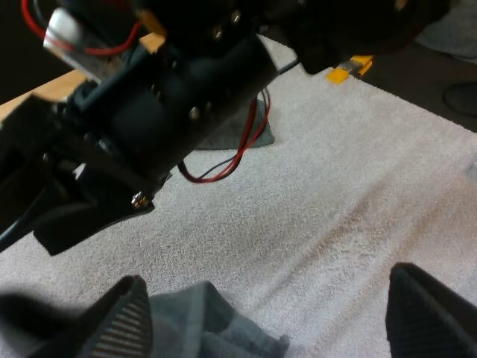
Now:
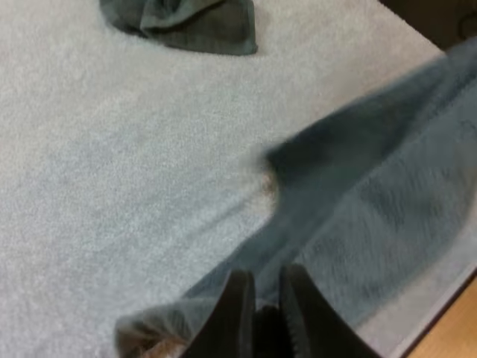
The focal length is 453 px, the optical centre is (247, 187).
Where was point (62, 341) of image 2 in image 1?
out of view
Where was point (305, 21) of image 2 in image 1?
[311, 110]
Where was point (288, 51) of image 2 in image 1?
[302, 136]
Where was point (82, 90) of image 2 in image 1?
hidden
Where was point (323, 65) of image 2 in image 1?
[335, 143]
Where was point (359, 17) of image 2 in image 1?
[356, 101]
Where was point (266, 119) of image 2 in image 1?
[296, 196]
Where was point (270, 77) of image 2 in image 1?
[291, 160]
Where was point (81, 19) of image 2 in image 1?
hidden
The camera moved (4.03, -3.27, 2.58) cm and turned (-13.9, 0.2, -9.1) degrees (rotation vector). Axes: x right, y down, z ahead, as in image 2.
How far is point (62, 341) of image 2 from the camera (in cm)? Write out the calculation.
Match in image 1: out of view, so can't triangulate
Depth by eye ≈ 34.1 cm
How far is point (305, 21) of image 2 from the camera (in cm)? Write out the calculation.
Match in image 1: (311, 110)
Lens distortion: small
Corrected for the turn = (311, 110) rotated by (13.9, -0.2, 9.1) degrees = (335, 2)
Disparity in x = 335 − 305 = 30 px
Pixels from centre = 335 − 247 = 88 px
Depth = (focal length × move right − pixels from centre × move ahead) / disparity = (453 × 4.03 − 88 × 2.58) / 30 = (1825.59 − 227.04) / 30 = 1598.55 / 30 = 53.3 cm
